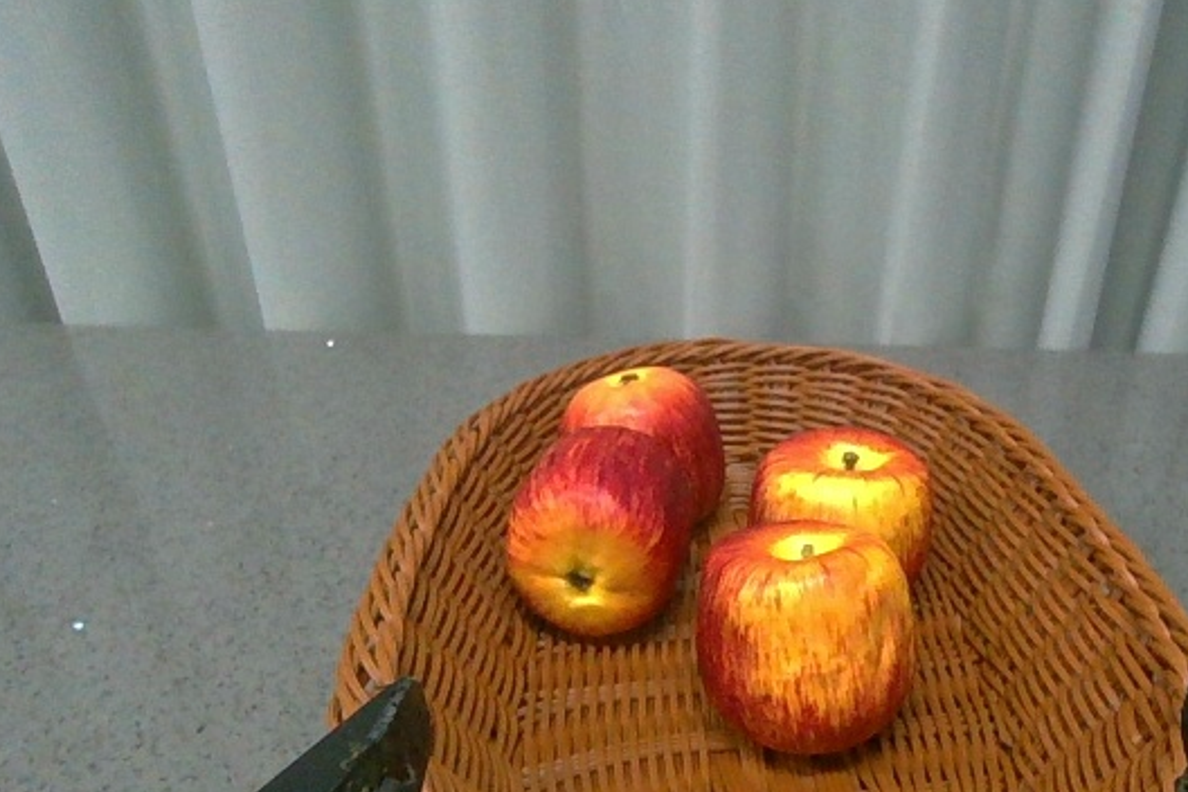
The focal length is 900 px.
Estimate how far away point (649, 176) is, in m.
0.63
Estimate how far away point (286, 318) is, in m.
0.65
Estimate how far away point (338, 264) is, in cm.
65.6
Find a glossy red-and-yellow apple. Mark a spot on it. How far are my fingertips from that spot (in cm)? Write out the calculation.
Where the fingertips would meet: at (789, 693), depth ≈ 10.2 cm
Glossy red-and-yellow apple: at (658, 401), depth ≈ 36.4 cm
Forward = object depth - fingertip depth = 36.4 - 10.2 = 26.2 cm
Right of the fingertips ≈ -3.0 cm
Down from the fingertips ≈ -6.3 cm
Distance = √(forward² + right² + down²) = √(26.2² + (-3.0)² + (-6.3)²) = 27.1 cm
